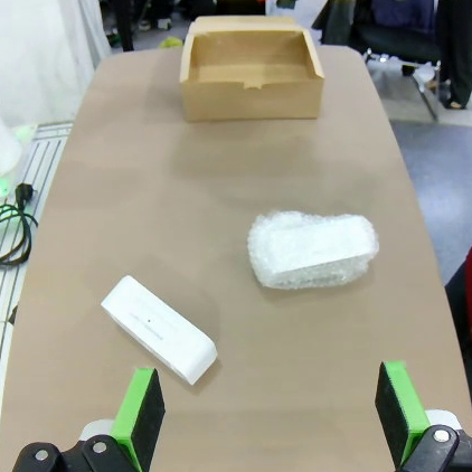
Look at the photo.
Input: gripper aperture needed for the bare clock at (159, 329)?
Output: roughly 4.9cm
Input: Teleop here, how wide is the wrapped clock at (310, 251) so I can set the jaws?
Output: roughly 9.1cm
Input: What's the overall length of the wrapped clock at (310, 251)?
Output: roughly 15.5cm
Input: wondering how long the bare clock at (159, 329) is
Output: roughly 14.0cm
